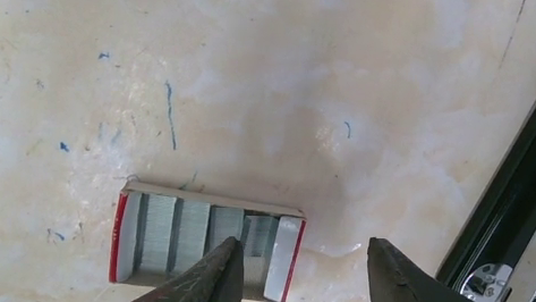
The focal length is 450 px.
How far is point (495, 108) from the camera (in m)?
0.182
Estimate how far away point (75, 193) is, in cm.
16.1
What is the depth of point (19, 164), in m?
0.155
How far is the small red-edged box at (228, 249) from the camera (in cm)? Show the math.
Actual size ≈ 6.8 cm
Endpoints: (114, 229), (295, 261)
Apparent size = √((295 - 114)² + (261 - 229)²) = 184 px
Depth = focal length · actual size / apparent size = 450 · 6.8 / 184 = 16.6 cm
